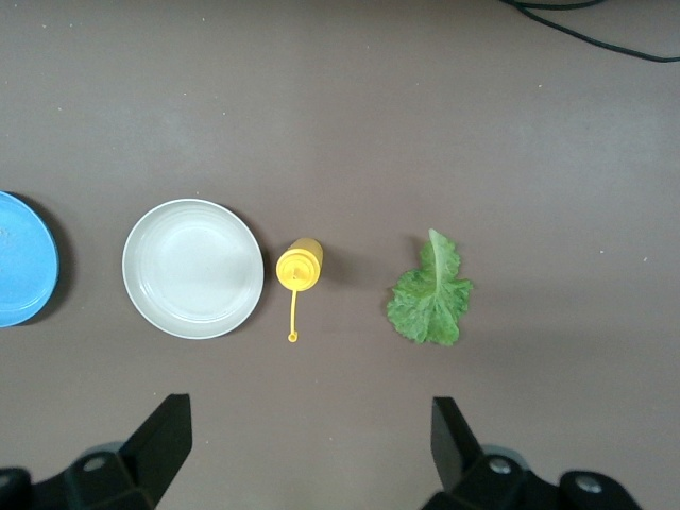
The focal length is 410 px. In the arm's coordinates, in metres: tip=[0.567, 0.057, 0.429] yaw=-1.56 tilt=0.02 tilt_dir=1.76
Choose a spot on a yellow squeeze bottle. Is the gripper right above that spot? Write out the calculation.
Yellow squeeze bottle: at (299, 266)
Where the gripper would land: (336, 262)
Offset right in the image ≈ -0.037 m
Offset up in the image ≈ 0.017 m
Image right, in the arm's axes = (cos(yaw), sin(yaw)) = (cos(-1.56), sin(-1.56)) = (0.011, -1.000)
Image up, in the arm's axes = (-sin(yaw), cos(yaw)) = (1.000, 0.011)
Move = offset right × image right + offset up × image up = -0.037 × (0.011, -1.000) + 0.017 × (1.000, 0.011) = (0.017, 0.037) m
Target = tip + move = (0.567, 0.057) + (0.017, 0.037) = (0.584, 0.094) m
Distance to move = √(0.017² + 0.037²) = 0.041 m
Lined up (within 0.02 m)? 0.041 ≥ 0.02, so no
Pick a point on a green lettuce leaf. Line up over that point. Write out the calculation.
Green lettuce leaf: at (428, 303)
Where the gripper would land: (336, 262)
Offset right in the image ≈ 0.128 m
Offset up in the image ≈ -0.056 m
Image right, in the arm's axes = (cos(yaw), sin(yaw)) = (cos(-1.56), sin(-1.56)) = (0.011, -1.000)
Image up, in the arm's axes = (-sin(yaw), cos(yaw)) = (1.000, 0.011)
Move = offset right × image right + offset up × image up = 0.128 × (0.011, -1.000) + (-0.056) × (1.000, 0.011) = (-0.055, -0.129) m
Target = tip + move = (0.567, 0.057) + (-0.055, -0.129) = (0.512, -0.072) m
Distance to move = √((-0.055)² + (-0.129)²) = 0.140 m
Lined up to begin with (within 0.02 m)? 0.140 ≥ 0.02, so no
